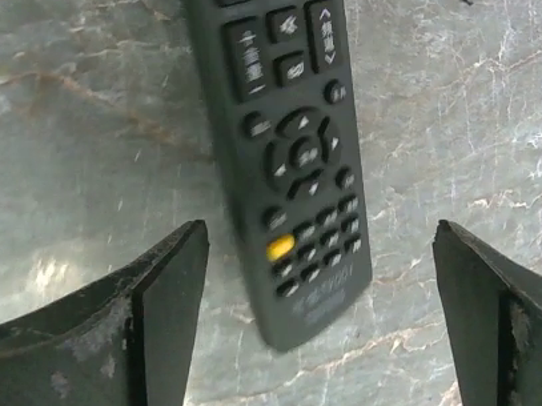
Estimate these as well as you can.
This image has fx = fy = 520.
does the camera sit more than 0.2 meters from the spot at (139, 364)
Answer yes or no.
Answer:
No
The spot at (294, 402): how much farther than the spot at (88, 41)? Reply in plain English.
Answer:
0.10 meters.
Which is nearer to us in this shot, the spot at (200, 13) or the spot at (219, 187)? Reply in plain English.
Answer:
the spot at (200, 13)
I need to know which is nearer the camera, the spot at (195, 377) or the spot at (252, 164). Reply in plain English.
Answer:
Going with the spot at (252, 164).
